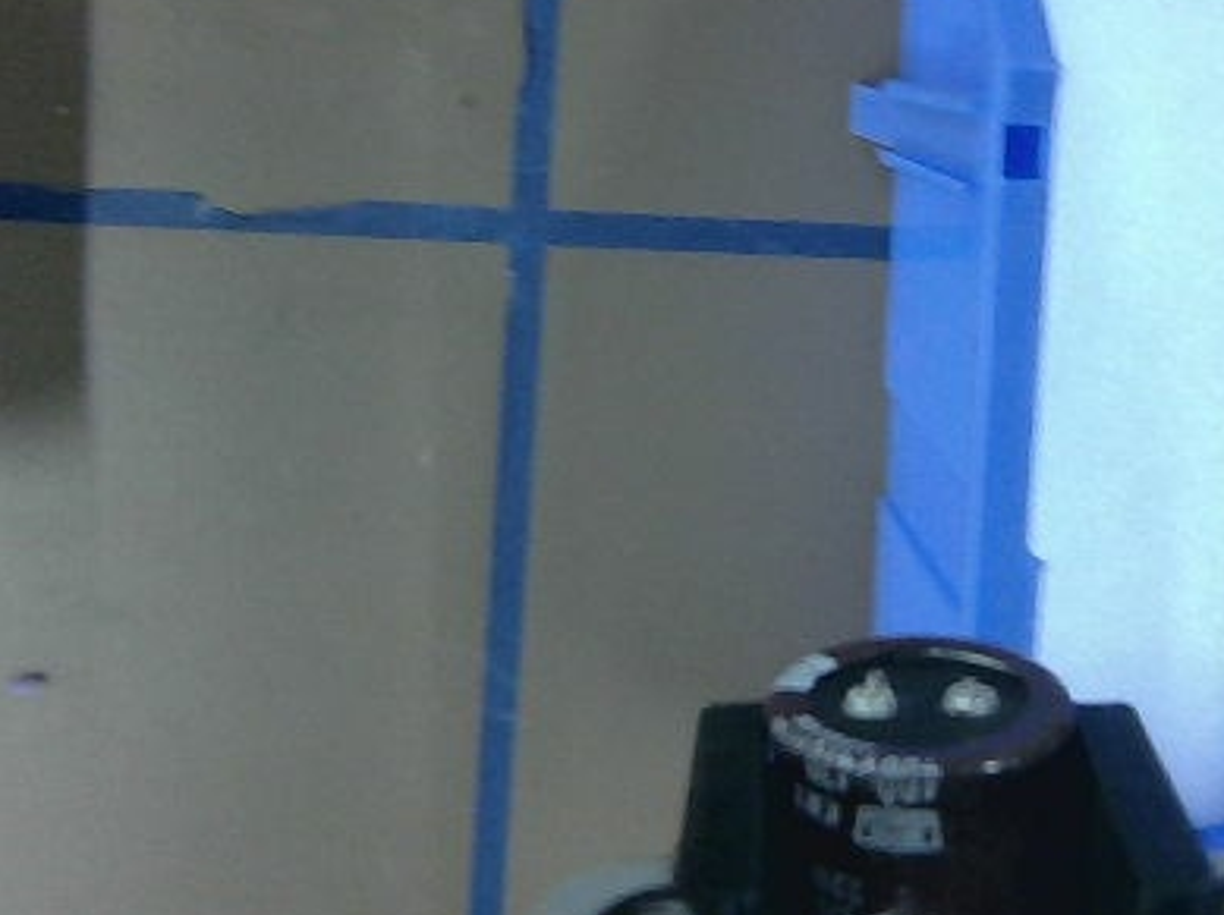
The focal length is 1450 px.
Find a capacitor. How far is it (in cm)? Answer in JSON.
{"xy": [929, 765], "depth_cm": 13.0}
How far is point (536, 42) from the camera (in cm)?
38.6
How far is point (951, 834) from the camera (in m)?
0.128
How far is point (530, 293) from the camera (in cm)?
39.6
